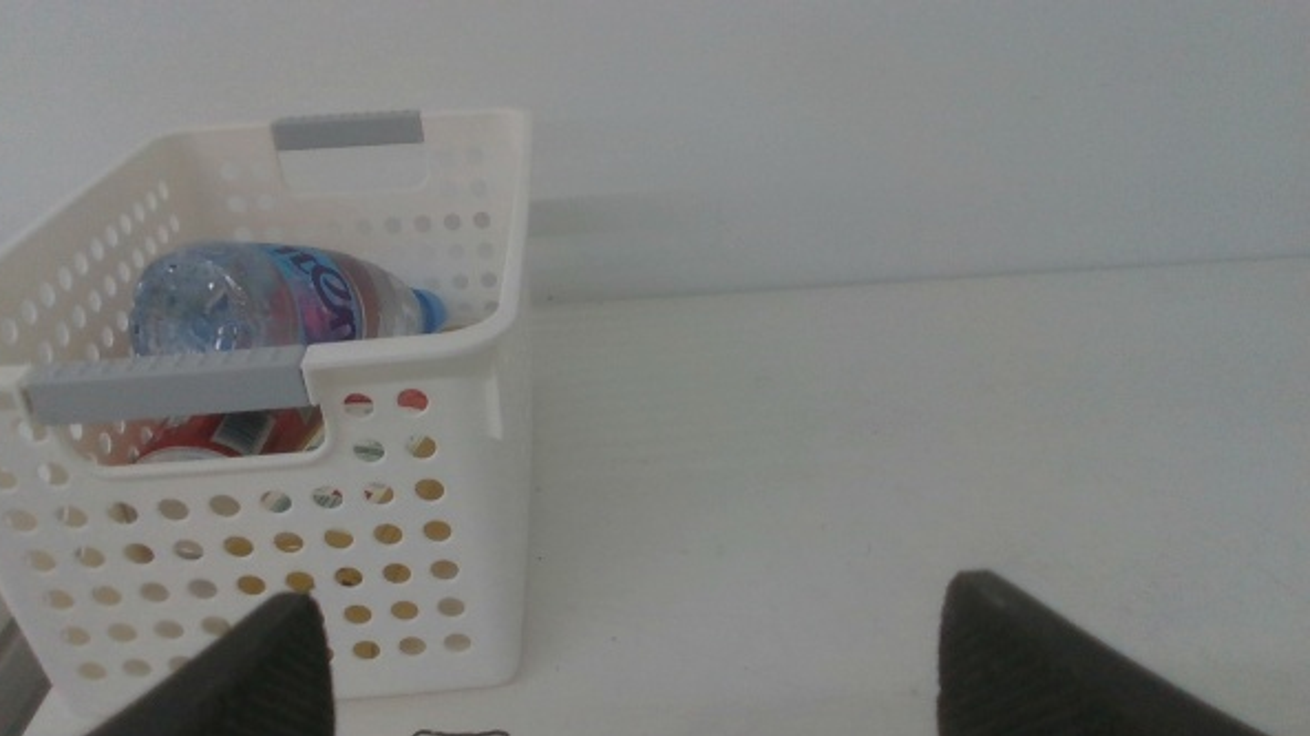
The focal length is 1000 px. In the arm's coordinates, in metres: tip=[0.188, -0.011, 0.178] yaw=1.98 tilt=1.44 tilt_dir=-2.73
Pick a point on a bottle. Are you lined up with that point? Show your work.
Bottle: pixel (233, 297)
Spot straight below the gripper: below the image
Offset right in the image: about -0.144 m
Offset up in the image: about 0.264 m
Image right, in the arm's axes = (cos(yaw), sin(yaw)) = (cos(1.98), sin(1.98)) = (-0.398, 0.917)
Image up, in the arm's axes = (-sin(yaw), cos(yaw)) = (-0.917, -0.398)
Move = offset right * image right + offset up * image up = -0.144 * (-0.398, 0.917) + 0.264 * (-0.917, -0.398) = (-0.185, -0.237) m
Goal = tip + move = (0.188, -0.011) + (-0.185, -0.237) = (0.003, -0.248) m
Distance to move = sqrt((-0.185)^2 + (-0.237)^2) = 0.301 m
Lined up (within 0.02 m)? 0.301 >= 0.02, so no
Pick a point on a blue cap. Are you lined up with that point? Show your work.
Blue cap: pixel (434, 308)
Spot straight below the gripper: below the image
Offset right in the image: about -0.087 m
Offset up in the image: about 0.359 m
Image right, in the arm's axes = (cos(yaw), sin(yaw)) = (cos(1.98), sin(1.98)) = (-0.398, 0.917)
Image up, in the arm's axes = (-sin(yaw), cos(yaw)) = (-0.917, -0.398)
Move = offset right * image right + offset up * image up = -0.087 * (-0.398, 0.917) + 0.359 * (-0.917, -0.398) = (-0.295, -0.223) m
Goal = tip + move = (0.188, -0.011) + (-0.295, -0.223) = (-0.107, -0.234) m
Distance to move = sqrt((-0.295)^2 + (-0.223)^2) = 0.370 m
Lined up (within 0.02 m)? 0.370 >= 0.02, so no
